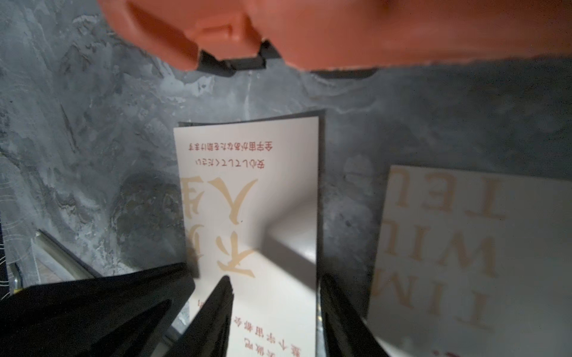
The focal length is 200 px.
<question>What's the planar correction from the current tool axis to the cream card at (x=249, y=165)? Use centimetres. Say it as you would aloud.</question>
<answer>Left two centimetres / up four centimetres.</answer>
